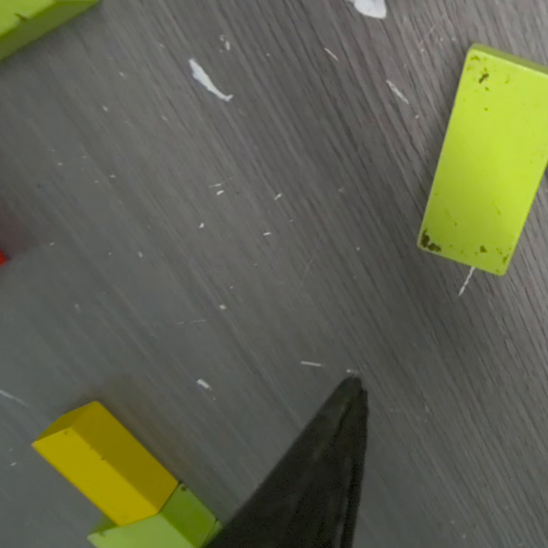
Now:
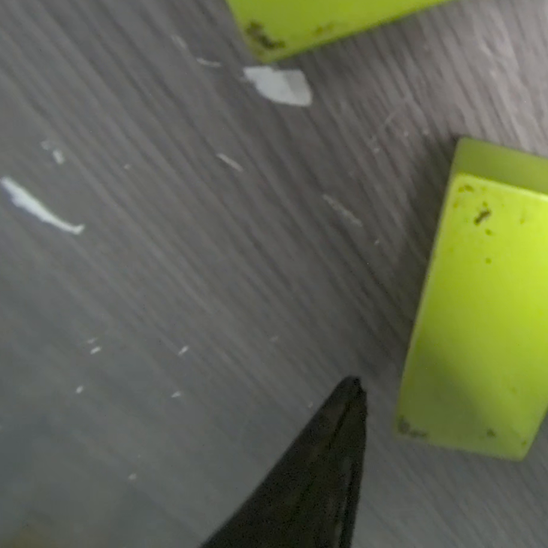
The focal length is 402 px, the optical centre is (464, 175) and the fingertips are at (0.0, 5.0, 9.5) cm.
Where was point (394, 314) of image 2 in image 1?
[423, 174]
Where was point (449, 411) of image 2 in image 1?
[455, 228]
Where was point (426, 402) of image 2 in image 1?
[441, 220]
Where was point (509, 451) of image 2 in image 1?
[495, 266]
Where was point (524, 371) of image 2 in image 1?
[506, 196]
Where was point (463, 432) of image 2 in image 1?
[464, 247]
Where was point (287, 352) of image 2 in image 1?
[348, 202]
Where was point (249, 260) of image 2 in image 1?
[333, 125]
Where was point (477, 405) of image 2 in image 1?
[474, 225]
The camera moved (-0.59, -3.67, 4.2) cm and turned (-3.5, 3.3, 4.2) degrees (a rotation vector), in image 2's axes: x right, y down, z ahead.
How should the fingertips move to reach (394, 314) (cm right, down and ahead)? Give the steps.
Match in image 1: (423, 174)
Lens distortion: small
Corrected for the turn = (423, 174) rotated by (3.5, -3.3, -4.2) degrees = (398, 153)
Disparity in y = 153 - 314 = -161 px
Pixels from centre = 153 - 175 = -22 px
Depth = (focal length * move down - pixels from centre * move ahead) / disparity = (402 * (-3.67) - (-22) * 4.2) / (-161) = (-1475.34 - (-92.4)) / (-161) = -1382.94 / (-161) = 8.6 cm
Right of the camera ≈ -1.5 cm
Down from the camera ≈ 2.8 cm
Offset = (right, down, depth) - fingertips = (-1.5, 2.8, 8.6) - (0.0, 5.0, 9.5) = (-1.5, -2.2, -0.9) cm
Would the fingertips close on that exact spot? no
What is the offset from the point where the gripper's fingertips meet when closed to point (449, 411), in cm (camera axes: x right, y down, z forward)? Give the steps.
Match in image 1: (455, 228)
Lens distortion: small
Corrected for the turn = (455, 228) rotated by (3.5, -3.3, -4.2) degrees = (435, 205)
Disparity in y = 205 - 411 = -206 px
Pixels from centre = 205 - 175 = 30 px
Depth = (focal length * move down - pixels from centre * move ahead) / disparity = (402 * (-3.67) - 30 * 4.2) / (-206) = (-1475.34 - 126) / (-206) = -1601.34 / (-206) = 7.8 cm
Right of the camera ≈ -0.3 cm
Down from the camera ≈ 4.3 cm
Offset = (right, down, depth) - fingertips = (-0.3, 4.3, 7.8) - (0.0, 5.0, 9.5) = (-0.3, -0.7, -1.7) cm
Would the fingertips close on that exact spot? maybe
